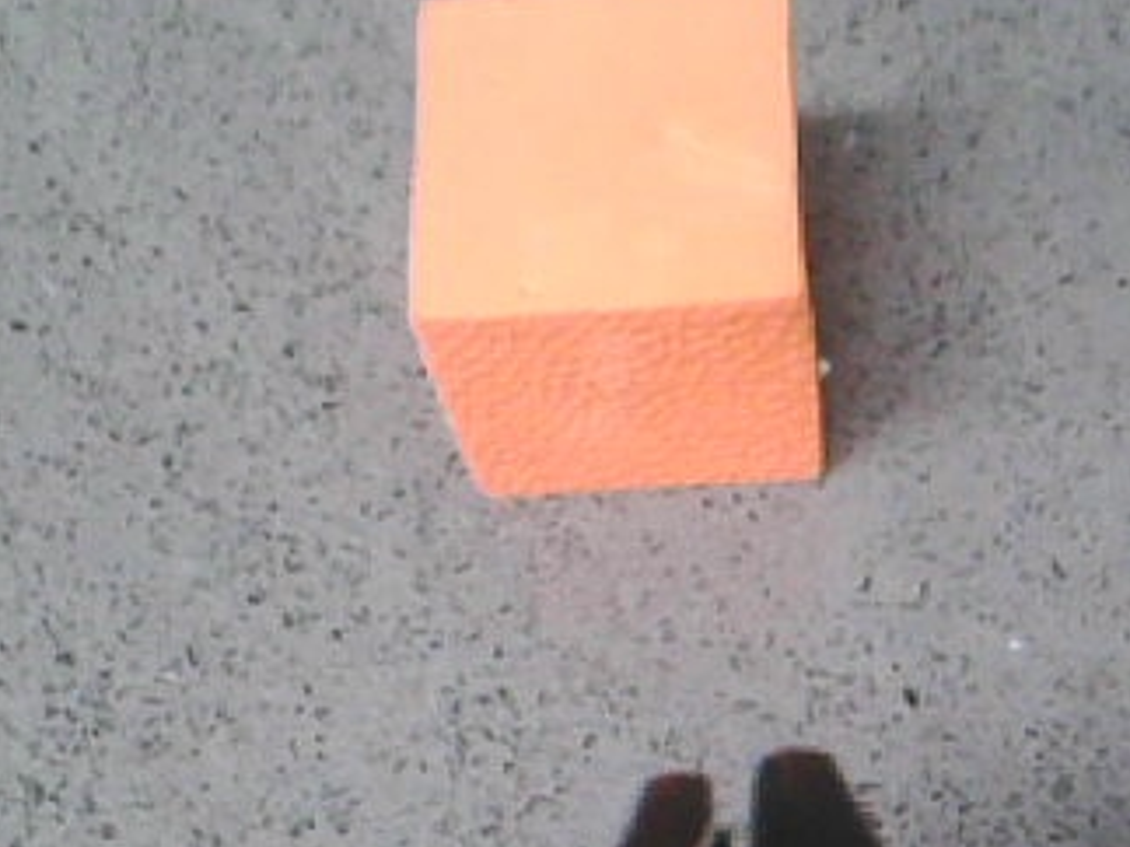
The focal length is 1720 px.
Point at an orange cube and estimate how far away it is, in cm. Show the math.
Position in the image: (606, 274)
Endpoints: (413, 252), (800, 224)
Span in pixels = √((800 − 413)² + (252 − 224)²) = 388 px
Physical span ≈ 5.7 cm
Depth = focal length × physical span ÷ span in pixels = 1720 × 5.7 ÷ 388 = 25.3 cm
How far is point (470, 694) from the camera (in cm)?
28.1
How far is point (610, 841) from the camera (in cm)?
26.8
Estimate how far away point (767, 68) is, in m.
0.27
